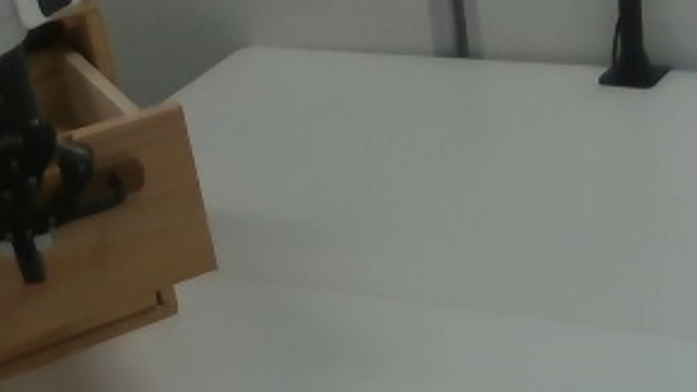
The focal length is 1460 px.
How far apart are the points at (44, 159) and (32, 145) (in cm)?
1.3
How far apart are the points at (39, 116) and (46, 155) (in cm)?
2.8
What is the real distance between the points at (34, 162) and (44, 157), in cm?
0.8
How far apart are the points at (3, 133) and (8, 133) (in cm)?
0.3
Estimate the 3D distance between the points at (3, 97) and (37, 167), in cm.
6.6
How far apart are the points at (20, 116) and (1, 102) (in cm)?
1.9
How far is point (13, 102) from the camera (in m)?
0.973
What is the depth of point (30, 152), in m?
1.012
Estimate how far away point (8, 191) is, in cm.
102.6
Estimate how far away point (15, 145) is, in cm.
100.7
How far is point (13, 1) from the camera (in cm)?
95.2
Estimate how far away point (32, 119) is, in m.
0.993
